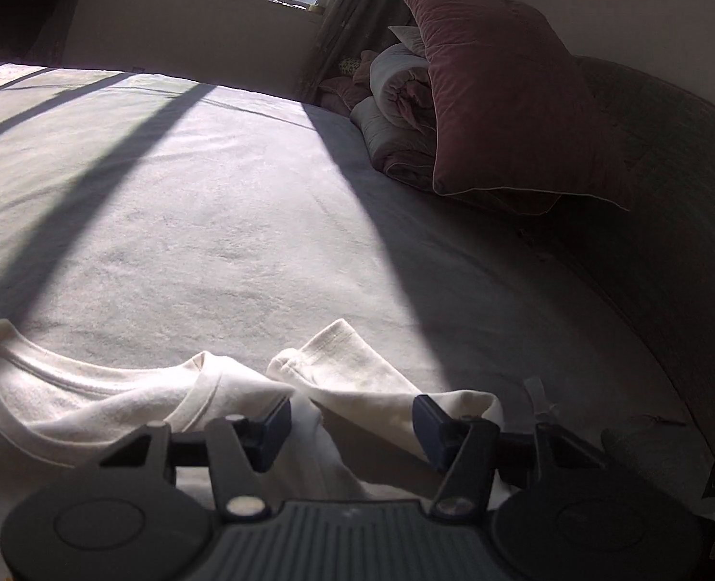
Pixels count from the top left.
Give a pixel on a bed, and its distance along the optical axis in meters. [210, 227], 0.319 m
I'd like the distance from the camera to the cream T-shirt located at [128, 400]. I need it in meters. I'd estimate 0.145 m.
Looking at this photo, what's the depth of pixel [619, 417] in meters? 0.342 m, roughly.
